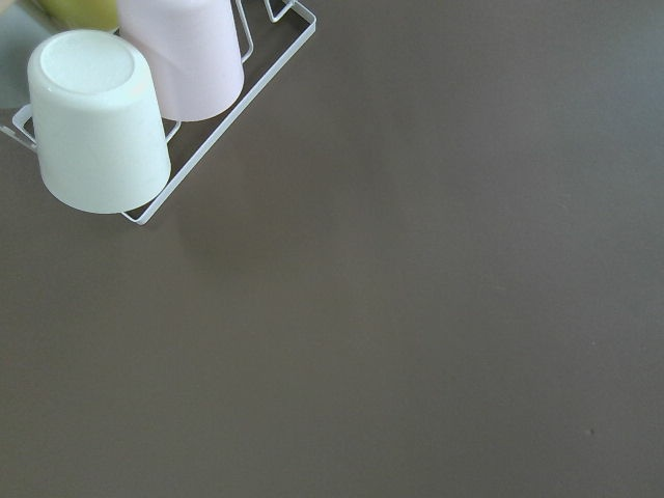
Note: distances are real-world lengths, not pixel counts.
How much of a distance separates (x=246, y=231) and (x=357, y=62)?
17.4 centimetres

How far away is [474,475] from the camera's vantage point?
0.380 metres

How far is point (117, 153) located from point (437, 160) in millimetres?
254

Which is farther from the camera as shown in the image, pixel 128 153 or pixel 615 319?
pixel 615 319

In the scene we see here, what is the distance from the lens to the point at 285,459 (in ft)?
1.217

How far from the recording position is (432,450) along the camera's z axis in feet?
1.245

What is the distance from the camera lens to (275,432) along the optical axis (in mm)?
373

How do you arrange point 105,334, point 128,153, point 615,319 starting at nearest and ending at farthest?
point 128,153 → point 105,334 → point 615,319

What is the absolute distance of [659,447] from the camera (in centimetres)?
39.2

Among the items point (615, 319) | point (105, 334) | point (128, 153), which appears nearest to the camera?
point (128, 153)

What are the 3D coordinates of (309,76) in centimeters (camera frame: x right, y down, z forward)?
(-1.9, -14.9, 41.0)

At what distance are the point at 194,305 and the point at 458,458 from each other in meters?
0.240

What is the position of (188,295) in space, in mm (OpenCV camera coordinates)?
(-114, 34, 381)

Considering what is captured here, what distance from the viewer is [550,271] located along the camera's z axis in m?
0.404

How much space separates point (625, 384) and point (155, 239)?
0.401 metres

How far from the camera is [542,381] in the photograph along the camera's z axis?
39.2 centimetres

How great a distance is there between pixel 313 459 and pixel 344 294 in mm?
129

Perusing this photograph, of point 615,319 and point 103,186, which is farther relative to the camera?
point 615,319

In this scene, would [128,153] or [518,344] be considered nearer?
[128,153]

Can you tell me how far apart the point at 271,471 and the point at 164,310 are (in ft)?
0.488

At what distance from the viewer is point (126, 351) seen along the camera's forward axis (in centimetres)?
37.3

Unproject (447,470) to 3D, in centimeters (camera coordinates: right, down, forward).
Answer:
(9.0, 17.2, 37.9)

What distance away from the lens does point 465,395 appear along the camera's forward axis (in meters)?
0.387
